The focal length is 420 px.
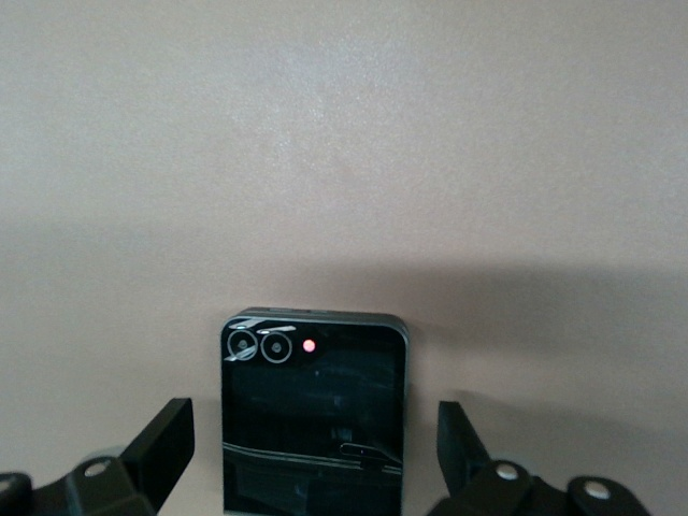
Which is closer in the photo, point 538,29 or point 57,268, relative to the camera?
point 538,29

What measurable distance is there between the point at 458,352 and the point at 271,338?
0.233 ft

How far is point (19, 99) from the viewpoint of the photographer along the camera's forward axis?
0.575 feet

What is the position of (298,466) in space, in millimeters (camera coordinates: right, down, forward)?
(-19, 79, 158)

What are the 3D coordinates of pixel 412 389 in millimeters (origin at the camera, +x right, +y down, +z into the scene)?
(26, 51, 163)

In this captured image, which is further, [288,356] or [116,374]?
[116,374]

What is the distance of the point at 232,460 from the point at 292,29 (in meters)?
0.17

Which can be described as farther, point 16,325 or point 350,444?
point 16,325

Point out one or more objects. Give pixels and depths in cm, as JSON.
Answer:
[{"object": "small squarish black phone", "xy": [315, 419], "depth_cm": 15.5}]

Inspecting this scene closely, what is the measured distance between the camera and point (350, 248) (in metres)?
0.16

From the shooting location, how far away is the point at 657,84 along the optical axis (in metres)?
0.14

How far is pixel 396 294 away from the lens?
6.31 inches

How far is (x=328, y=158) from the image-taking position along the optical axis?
6.23 inches

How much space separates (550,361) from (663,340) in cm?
3.9

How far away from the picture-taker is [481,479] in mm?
103

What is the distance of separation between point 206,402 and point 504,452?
4.86 inches

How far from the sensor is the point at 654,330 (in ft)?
0.48

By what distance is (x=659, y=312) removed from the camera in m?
0.15
